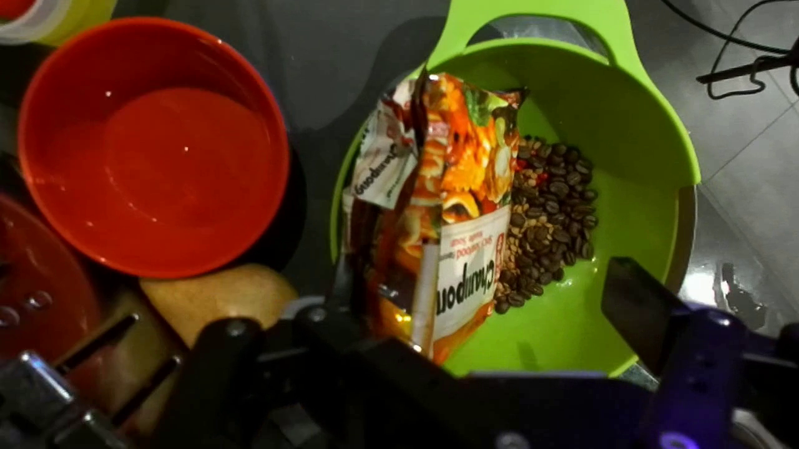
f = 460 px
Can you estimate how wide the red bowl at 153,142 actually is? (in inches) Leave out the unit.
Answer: 5.4
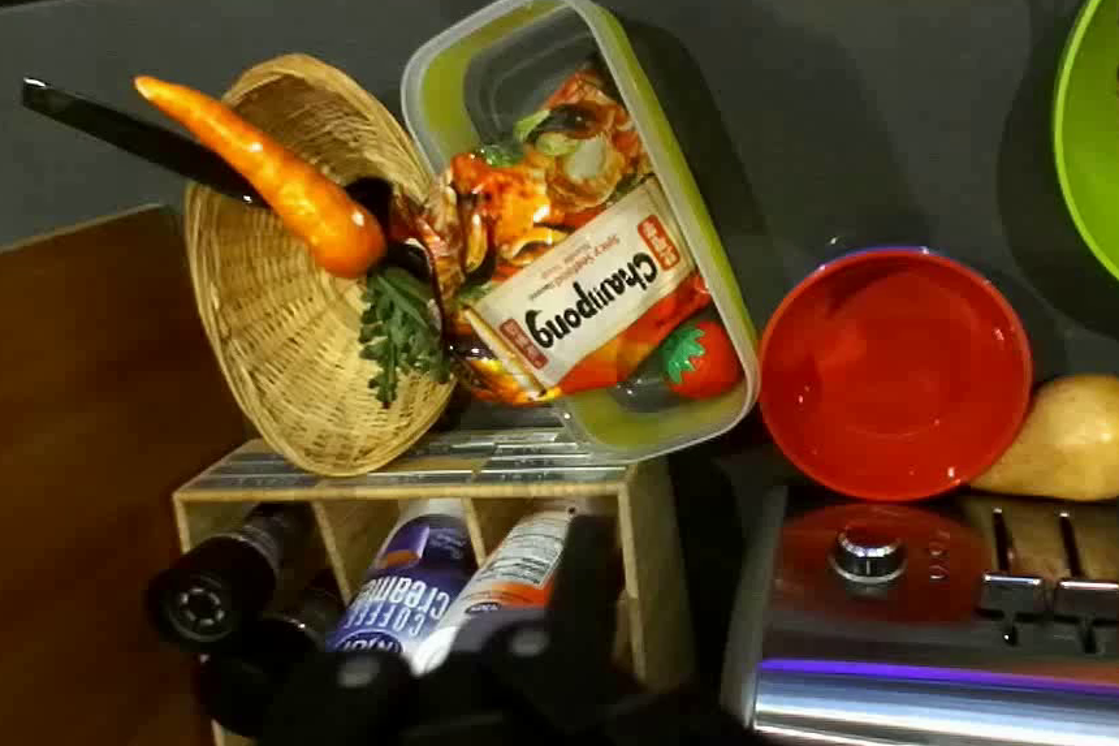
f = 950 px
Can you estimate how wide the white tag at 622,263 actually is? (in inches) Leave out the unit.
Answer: 2.1
